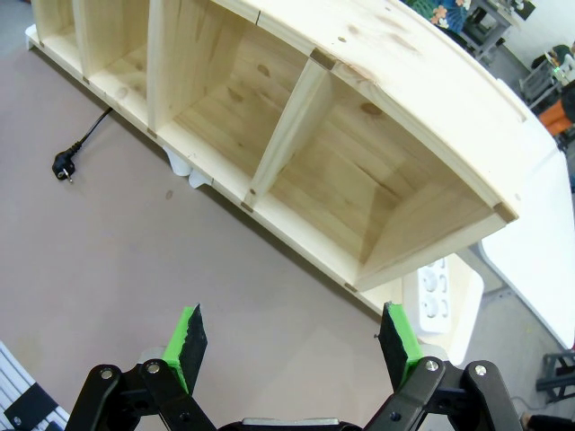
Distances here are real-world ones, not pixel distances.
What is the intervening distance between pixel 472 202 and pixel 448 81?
0.119m

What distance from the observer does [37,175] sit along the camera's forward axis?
16.69 inches

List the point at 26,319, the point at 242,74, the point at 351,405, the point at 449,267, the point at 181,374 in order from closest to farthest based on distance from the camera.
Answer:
the point at 181,374, the point at 26,319, the point at 351,405, the point at 242,74, the point at 449,267

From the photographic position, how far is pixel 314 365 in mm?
461

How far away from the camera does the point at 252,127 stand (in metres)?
0.508

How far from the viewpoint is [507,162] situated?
246mm

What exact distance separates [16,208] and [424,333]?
680 millimetres

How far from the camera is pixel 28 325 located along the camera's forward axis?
13.38 inches

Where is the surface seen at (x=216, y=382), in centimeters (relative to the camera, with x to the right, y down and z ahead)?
(-9.8, 22.0, 40.8)

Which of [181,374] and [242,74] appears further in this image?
[242,74]

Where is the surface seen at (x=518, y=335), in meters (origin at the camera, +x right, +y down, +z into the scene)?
(1.676, 0.808, 1.832)

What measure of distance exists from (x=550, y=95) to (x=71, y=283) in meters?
5.072

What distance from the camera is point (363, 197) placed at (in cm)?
52.3

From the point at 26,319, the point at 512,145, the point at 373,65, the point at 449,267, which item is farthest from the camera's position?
the point at 449,267

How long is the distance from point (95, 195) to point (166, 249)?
0.488 feet

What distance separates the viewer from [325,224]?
48.3 cm

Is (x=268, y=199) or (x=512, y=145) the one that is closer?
(x=512, y=145)

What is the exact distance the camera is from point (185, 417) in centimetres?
7.4

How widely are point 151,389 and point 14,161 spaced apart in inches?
22.45

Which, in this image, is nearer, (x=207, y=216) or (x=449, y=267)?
(x=207, y=216)

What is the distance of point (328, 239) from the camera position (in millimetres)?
474

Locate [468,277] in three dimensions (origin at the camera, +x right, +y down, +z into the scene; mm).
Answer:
(354, 106, 562)

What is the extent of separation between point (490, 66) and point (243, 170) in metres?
4.472
